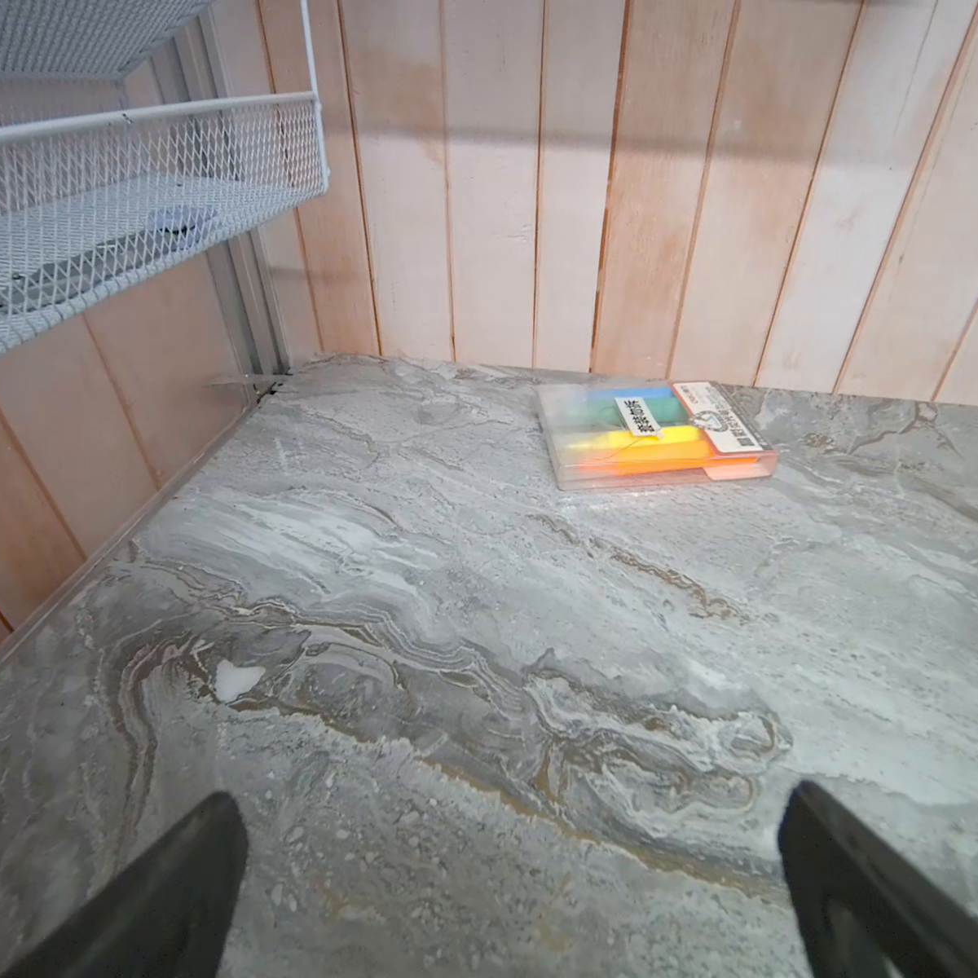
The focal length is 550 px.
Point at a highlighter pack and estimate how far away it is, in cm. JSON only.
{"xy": [660, 433], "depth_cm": 34.8}
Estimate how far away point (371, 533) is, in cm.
29.9
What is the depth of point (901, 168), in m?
0.36
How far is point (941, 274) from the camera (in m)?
0.39
